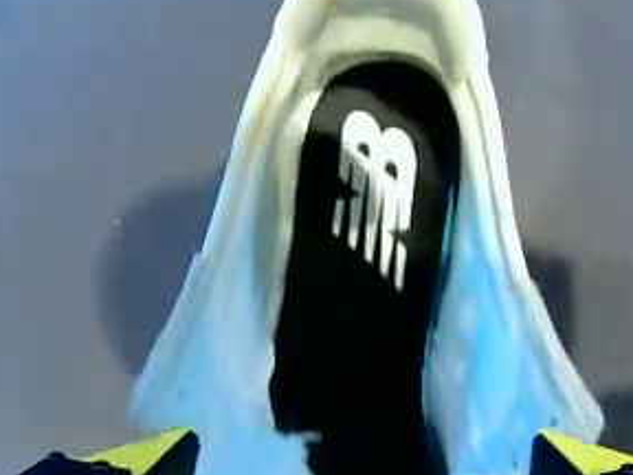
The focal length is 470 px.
The insole at (361, 284) has a depth from the camera of 0.163 metres.
Relative to the camera, pixel (328, 245) sits at a depth of 0.165 metres.
From pixel (592, 16) to the insole at (361, 284) it is 0.194 metres.
Pixel (328, 245) lies at a distance from pixel (60, 130) of about 0.158 metres.
The distance from pixel (132, 390) to pixel (396, 229) is 0.150 metres.
Looking through the camera, pixel (139, 465) is about 0.080 metres away.
Pixel (396, 229) has a depth from the camera of 0.161 metres.
A string stretched from pixel (31, 93) to pixel (139, 465) would measure 0.220 metres.
